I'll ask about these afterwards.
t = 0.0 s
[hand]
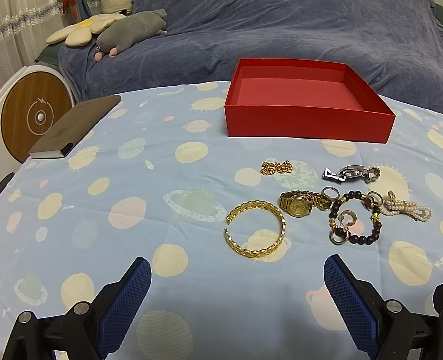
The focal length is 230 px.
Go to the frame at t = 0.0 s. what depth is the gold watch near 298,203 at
Maybe 210 millimetres.
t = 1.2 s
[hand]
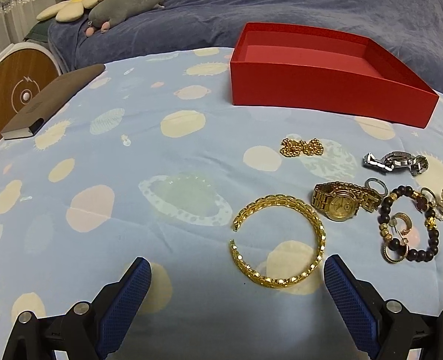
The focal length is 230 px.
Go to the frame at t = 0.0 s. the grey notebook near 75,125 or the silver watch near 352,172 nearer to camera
Should be the silver watch.
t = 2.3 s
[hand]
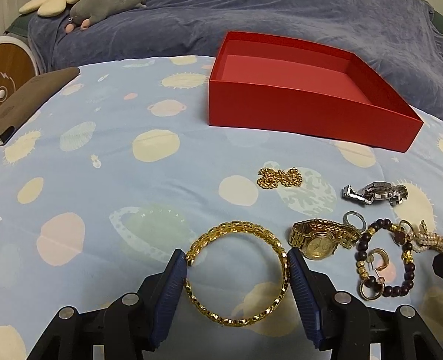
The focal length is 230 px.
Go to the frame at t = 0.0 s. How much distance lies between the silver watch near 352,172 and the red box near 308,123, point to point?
92 millimetres
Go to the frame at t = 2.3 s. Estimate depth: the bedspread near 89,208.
Around 155 millimetres.
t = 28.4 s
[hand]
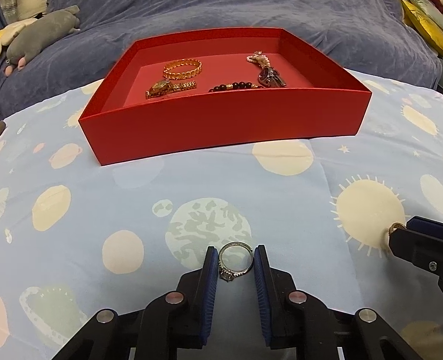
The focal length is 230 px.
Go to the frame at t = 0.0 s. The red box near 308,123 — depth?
I'd estimate 284 millimetres.
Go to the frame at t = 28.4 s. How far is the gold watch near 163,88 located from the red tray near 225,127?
About 123 millimetres.
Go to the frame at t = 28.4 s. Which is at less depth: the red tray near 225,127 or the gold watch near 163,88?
Pretty sure it's the red tray.
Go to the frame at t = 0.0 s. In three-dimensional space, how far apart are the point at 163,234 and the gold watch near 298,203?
About 134 millimetres.
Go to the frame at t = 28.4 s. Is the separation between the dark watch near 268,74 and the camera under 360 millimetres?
Yes.
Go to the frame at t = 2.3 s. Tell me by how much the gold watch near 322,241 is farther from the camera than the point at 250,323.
By about 27 millimetres.
